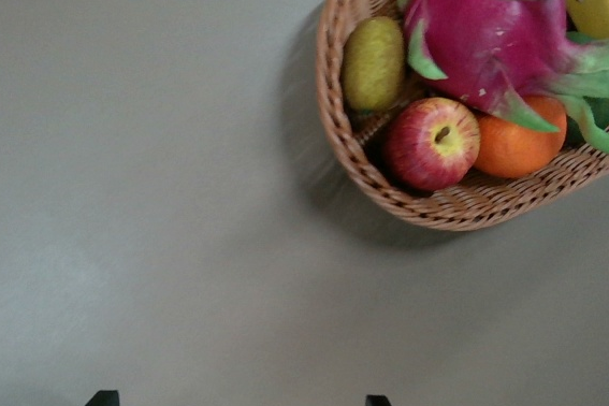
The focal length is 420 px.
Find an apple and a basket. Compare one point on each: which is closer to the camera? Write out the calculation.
Apple: at (431, 146), depth: about 31.1 cm
Basket: at (481, 202), depth: about 34.6 cm
Depths: 31.1 < 34.6
Closer: apple
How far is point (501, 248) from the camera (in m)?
0.413
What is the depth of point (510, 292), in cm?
42.1
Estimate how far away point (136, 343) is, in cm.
38.0
